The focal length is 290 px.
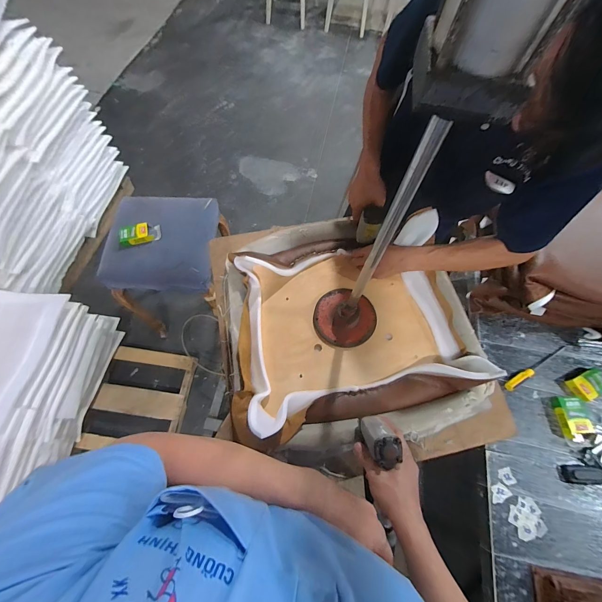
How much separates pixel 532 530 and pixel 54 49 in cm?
272.2

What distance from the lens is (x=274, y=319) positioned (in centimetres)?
70.3

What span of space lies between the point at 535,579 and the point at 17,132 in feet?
8.146

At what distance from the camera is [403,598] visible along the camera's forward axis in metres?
0.242

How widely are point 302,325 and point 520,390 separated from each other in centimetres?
81.6

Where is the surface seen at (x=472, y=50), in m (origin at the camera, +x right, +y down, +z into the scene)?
(0.112, -0.163, 0.202)

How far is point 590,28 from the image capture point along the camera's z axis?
274 mm

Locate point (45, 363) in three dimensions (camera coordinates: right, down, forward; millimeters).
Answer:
(-1083, 268, 1219)

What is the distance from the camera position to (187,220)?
4.189 ft

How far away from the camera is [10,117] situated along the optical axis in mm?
1313

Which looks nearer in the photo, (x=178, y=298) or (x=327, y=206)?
(x=178, y=298)

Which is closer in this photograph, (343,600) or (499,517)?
(343,600)

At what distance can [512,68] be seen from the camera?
210 millimetres

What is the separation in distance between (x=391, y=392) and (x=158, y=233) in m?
1.113

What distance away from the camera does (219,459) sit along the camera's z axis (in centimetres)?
35.3

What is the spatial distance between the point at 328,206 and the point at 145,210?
1.392 meters

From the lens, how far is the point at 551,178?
52.2 cm

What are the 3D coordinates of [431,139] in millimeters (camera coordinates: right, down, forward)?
(122, -151, 286)

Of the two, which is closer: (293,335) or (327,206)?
(293,335)

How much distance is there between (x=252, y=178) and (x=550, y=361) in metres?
2.211

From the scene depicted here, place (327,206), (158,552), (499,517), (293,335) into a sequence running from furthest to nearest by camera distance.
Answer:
(327,206) > (499,517) > (293,335) > (158,552)

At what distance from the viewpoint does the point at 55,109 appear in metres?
1.512

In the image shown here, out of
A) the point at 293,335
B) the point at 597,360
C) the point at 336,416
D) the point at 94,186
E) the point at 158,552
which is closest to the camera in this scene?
the point at 158,552
